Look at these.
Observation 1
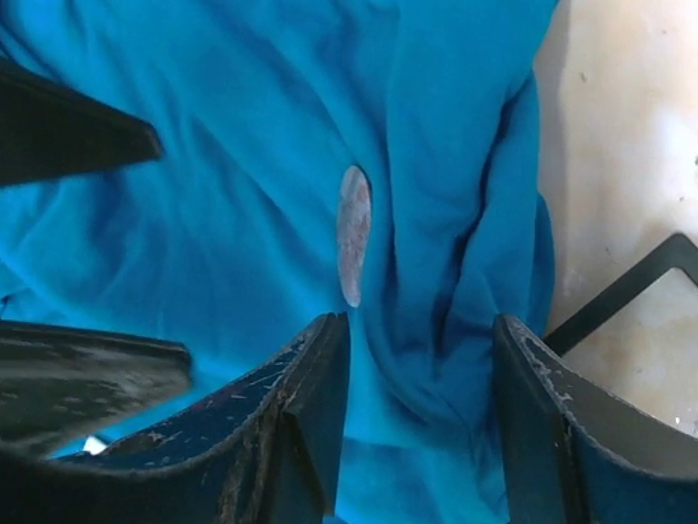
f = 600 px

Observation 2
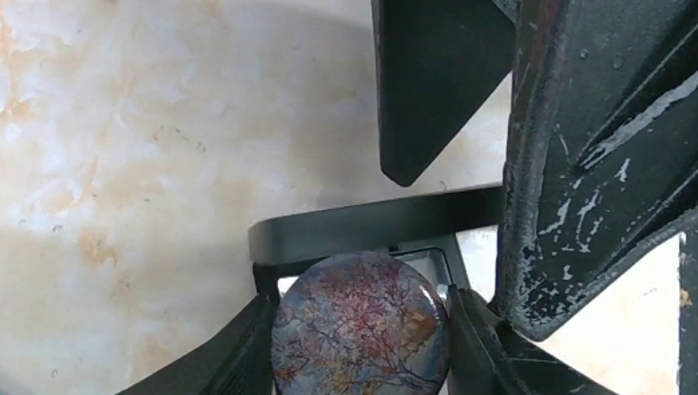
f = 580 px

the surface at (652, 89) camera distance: 92 mm
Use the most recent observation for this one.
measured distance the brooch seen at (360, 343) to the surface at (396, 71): 86 mm
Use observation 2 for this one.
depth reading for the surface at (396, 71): 177 mm
